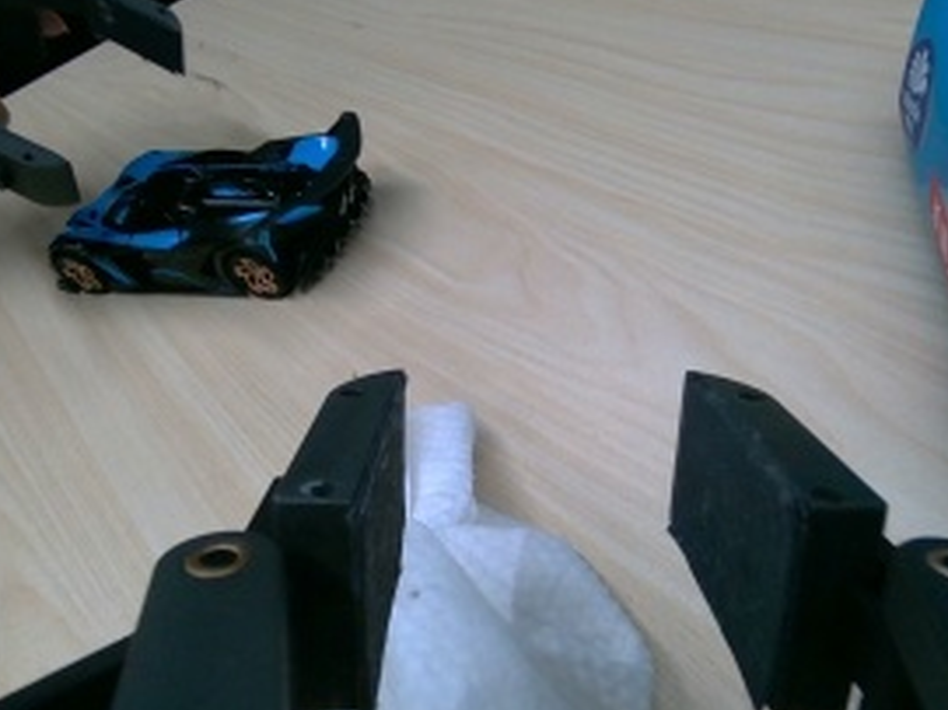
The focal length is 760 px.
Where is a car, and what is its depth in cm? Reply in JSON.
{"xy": [208, 218], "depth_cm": 27.1}
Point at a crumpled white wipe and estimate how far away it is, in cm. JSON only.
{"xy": [498, 652], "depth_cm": 14.0}
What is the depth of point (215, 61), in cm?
46.4
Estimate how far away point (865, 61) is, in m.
0.271
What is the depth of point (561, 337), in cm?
21.9
